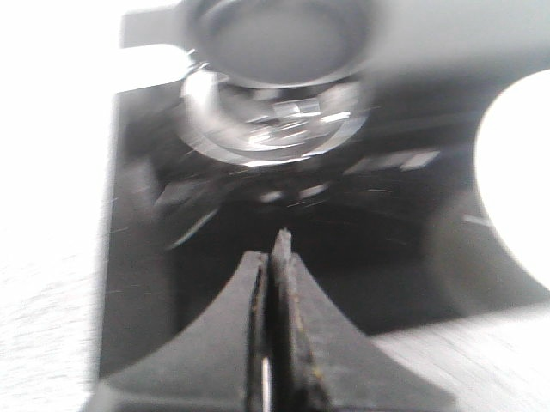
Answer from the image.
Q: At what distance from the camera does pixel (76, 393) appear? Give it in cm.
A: 26cm.
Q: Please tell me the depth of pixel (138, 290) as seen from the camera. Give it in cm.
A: 30cm.
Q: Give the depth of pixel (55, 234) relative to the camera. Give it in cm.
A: 34cm.
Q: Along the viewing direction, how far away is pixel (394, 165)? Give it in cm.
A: 37cm.
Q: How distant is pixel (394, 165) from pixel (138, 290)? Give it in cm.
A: 23cm.
